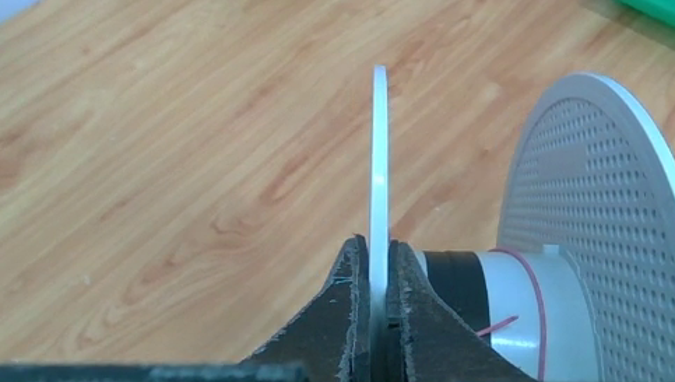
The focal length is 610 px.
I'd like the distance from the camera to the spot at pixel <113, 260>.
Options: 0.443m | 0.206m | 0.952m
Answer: 0.443m
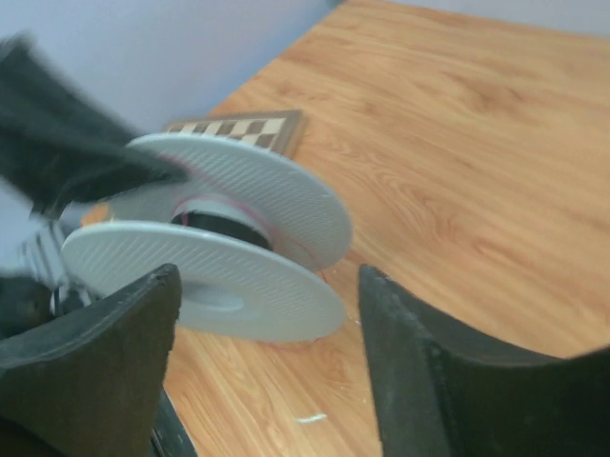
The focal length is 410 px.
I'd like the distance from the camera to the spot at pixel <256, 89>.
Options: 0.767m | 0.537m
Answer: 0.767m
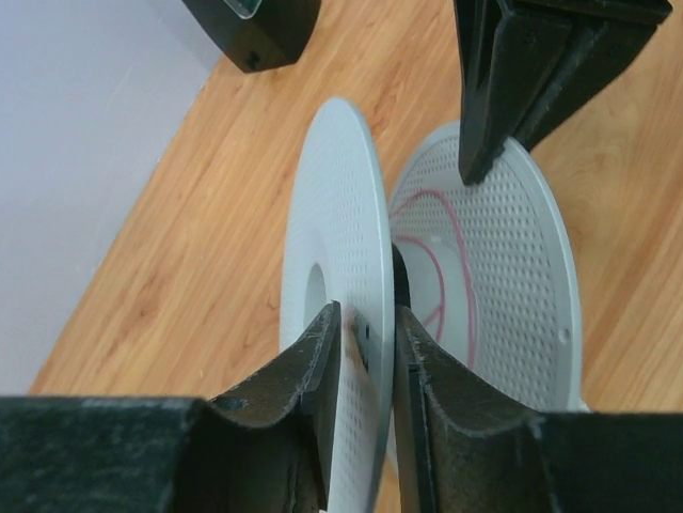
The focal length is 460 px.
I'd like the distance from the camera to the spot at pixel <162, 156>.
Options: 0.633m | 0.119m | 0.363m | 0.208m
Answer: 0.633m
